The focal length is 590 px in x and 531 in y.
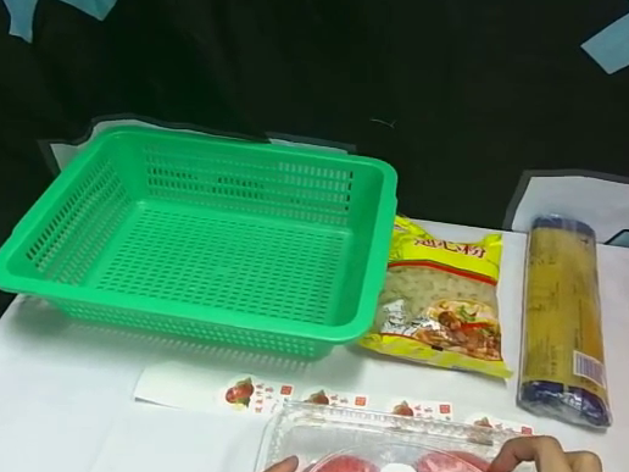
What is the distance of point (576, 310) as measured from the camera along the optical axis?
60.3cm

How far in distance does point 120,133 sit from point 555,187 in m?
0.503

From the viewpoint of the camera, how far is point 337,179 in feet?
2.225

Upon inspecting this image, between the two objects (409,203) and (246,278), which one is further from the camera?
(409,203)

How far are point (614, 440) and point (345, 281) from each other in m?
0.300

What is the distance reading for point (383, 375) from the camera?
1.900ft

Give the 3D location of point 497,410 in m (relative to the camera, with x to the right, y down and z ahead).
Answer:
(0.169, 0.179, 0.555)

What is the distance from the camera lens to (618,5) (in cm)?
48.5

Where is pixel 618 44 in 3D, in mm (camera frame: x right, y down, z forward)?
(270, -190, 512)

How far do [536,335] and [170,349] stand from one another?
1.183 feet

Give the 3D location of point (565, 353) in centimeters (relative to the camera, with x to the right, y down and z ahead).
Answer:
(23.8, 12.4, 56.6)

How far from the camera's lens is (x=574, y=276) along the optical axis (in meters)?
0.641

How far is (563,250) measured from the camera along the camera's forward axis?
66.8cm

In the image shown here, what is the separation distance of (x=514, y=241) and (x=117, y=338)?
470 millimetres

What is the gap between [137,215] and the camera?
0.720m

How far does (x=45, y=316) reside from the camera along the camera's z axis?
620 millimetres

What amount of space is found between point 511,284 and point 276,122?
33.3 centimetres

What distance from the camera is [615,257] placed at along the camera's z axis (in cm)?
69.1

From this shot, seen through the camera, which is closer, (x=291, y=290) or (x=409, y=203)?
(x=291, y=290)

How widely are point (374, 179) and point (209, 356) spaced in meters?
0.268
